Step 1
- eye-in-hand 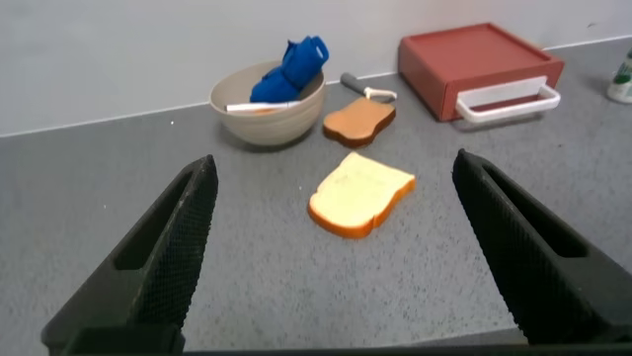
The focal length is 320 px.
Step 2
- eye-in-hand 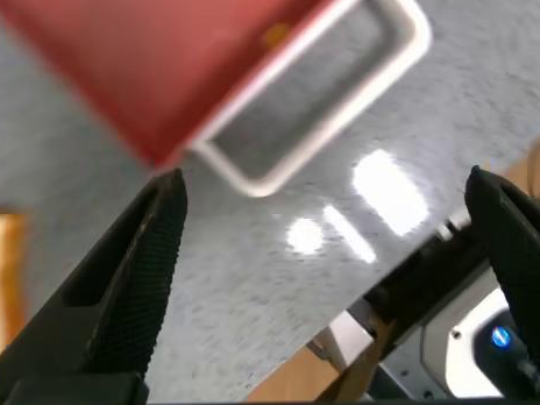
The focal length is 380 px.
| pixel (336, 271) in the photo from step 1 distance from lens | 373 millimetres |
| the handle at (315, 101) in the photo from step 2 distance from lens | 249 millimetres |
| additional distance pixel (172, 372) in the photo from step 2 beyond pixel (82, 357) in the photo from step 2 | 216 millimetres |
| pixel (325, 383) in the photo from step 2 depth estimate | 367 millimetres |
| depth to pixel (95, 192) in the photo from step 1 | 540 millimetres |
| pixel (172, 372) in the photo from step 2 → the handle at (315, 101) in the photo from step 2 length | 220 millimetres |
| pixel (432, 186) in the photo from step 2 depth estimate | 264 millimetres |
